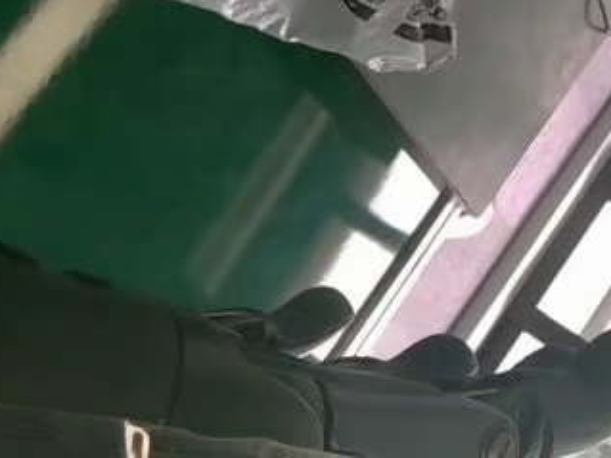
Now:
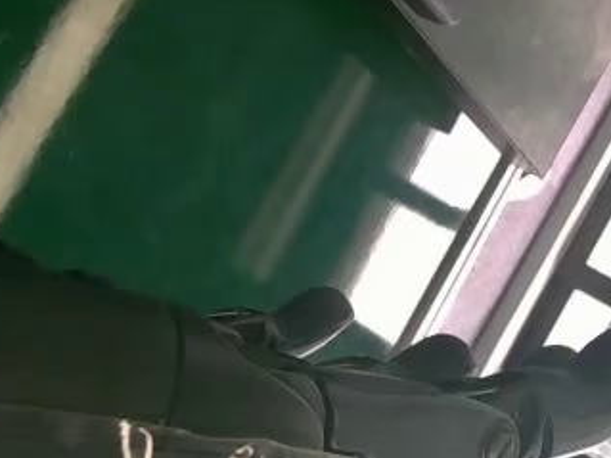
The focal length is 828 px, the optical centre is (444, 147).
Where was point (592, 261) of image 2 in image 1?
[543, 305]
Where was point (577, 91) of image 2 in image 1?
[519, 133]
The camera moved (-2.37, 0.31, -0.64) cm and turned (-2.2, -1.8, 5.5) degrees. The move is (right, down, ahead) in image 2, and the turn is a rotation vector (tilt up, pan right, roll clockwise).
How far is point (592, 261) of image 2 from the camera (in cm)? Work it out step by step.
Match in image 1: (543, 305)
Lens distortion: small
Without the rotation = (543, 305) rotated by (2.2, 1.8, -5.5) degrees = (582, 262)
Disparity in x = 582 - 592 = -10 px
Pixels from centre = 582 - 444 = 138 px
Depth = (focal length * move right - pixels from centre * move ahead) / disparity = (828 * (-2.37) - 138 * (-0.64)) / (-10) = (-1962.36 - (-88.32)) / (-10) = -1874.04 / (-10) = 187.4 cm
